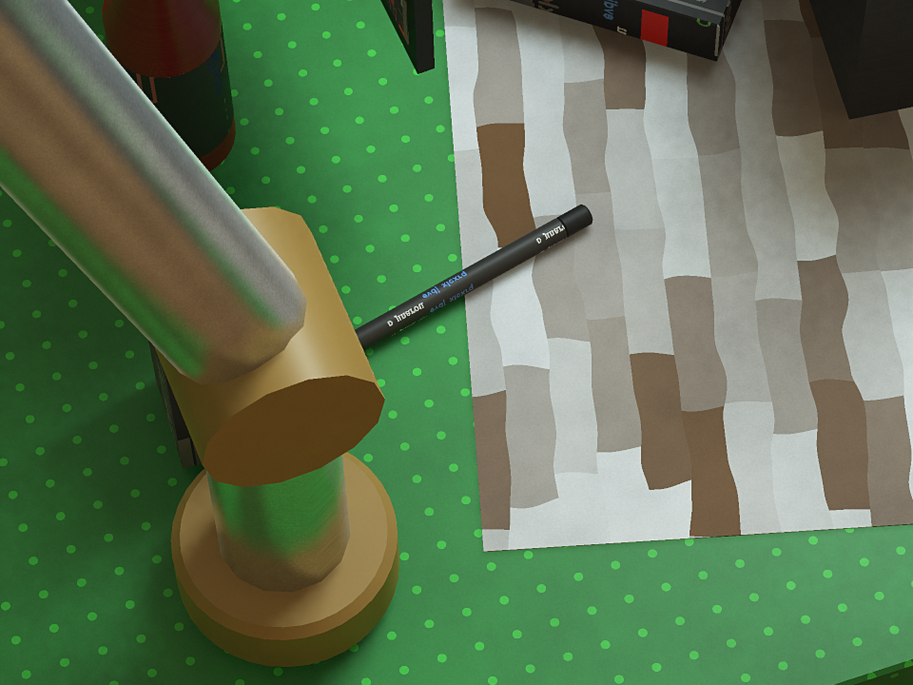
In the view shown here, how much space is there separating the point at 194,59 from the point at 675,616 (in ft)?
1.04

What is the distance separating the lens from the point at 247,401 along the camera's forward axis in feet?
4.11

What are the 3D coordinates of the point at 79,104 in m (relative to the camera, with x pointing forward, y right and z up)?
(1.083, -0.119, 0.075)

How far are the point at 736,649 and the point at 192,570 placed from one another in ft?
0.76

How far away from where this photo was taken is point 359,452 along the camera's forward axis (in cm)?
149.5

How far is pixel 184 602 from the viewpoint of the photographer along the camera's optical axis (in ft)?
4.76

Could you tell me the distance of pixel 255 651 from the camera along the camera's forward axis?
143.1 centimetres

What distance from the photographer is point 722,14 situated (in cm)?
156.9

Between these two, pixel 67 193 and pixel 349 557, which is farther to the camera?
pixel 349 557

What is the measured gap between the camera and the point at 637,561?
1.47 metres

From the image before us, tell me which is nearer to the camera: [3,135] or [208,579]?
[3,135]

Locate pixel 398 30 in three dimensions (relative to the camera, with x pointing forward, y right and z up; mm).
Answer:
(1482, -25, 134)

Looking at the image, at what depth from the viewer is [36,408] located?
1.51m

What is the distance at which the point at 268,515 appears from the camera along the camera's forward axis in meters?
1.36

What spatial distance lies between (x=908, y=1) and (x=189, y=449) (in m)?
0.37

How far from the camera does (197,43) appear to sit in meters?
1.48

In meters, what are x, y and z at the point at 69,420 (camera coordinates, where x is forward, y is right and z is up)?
(1.505, -0.169, -0.034)

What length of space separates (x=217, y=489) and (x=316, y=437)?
0.290 feet

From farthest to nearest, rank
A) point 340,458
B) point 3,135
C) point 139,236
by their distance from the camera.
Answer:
point 340,458 > point 139,236 > point 3,135

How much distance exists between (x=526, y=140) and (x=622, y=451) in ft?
0.54

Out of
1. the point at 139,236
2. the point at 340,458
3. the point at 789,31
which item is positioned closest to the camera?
the point at 139,236

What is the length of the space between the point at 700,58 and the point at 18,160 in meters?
0.57
